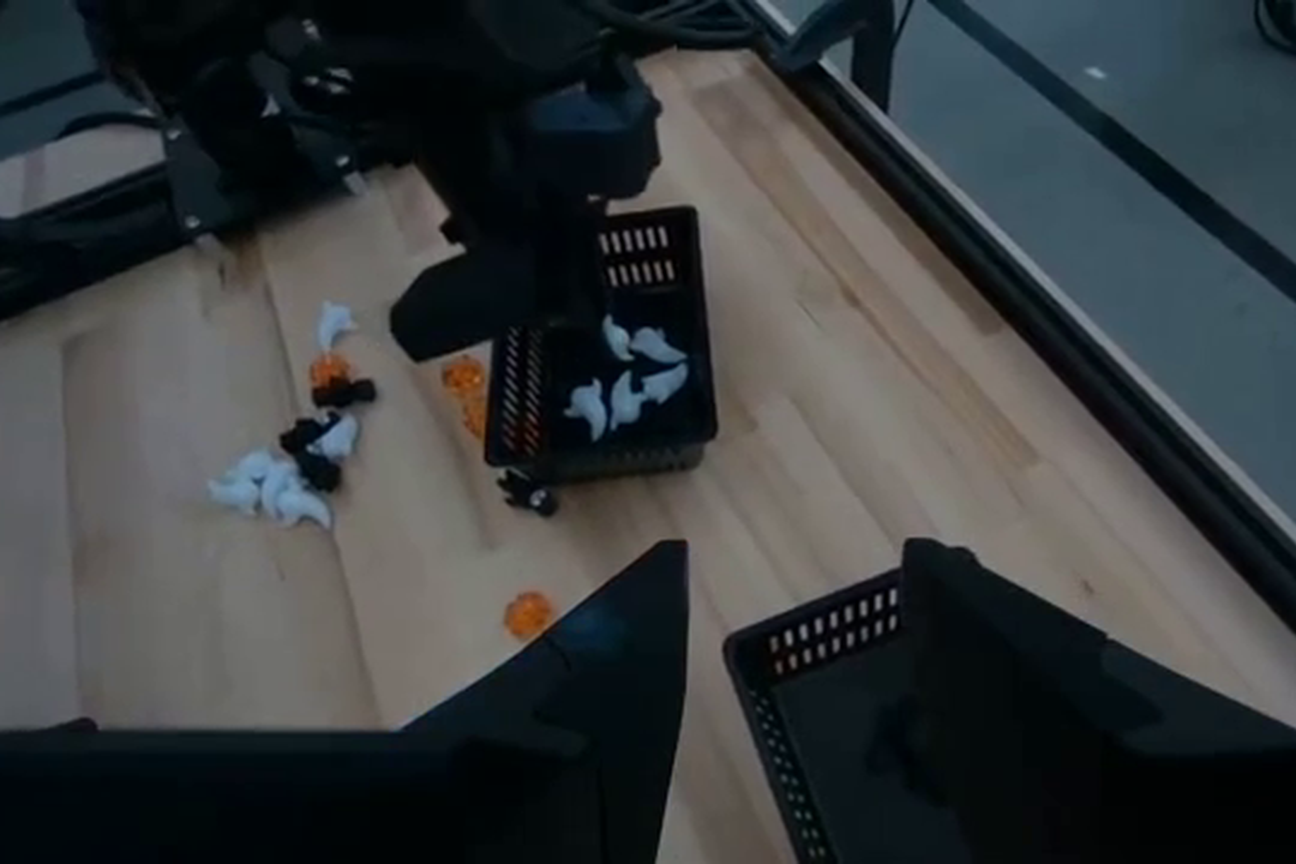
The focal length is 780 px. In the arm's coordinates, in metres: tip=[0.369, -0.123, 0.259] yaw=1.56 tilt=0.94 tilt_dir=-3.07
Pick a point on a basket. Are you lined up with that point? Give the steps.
Basket: at (548, 358)
Going straight down, the gripper lands at: (815, 814)
Error right in the picture ≈ -0.139 m
Error up in the picture ≈ 0.235 m
Picture right, in the arm's axes = (cos(yaw), sin(yaw)) = (cos(1.56), sin(1.56)) = (0.011, 1.000)
Picture up, in the arm's axes = (-sin(yaw), cos(yaw)) = (-1.000, 0.011)
Move = error right × picture right + error up × picture up = -0.139 × (0.011, 1.000) + 0.235 × (-1.000, 0.011) = (-0.237, -0.136) m
Target = tip + move = (0.369, -0.123) + (-0.237, -0.136) = (0.132, -0.259) m
Length of the move = √((-0.237)² + (-0.136)²) = 0.273 m
Lined up (within 0.02 m)? 0.273 ≥ 0.02, so no
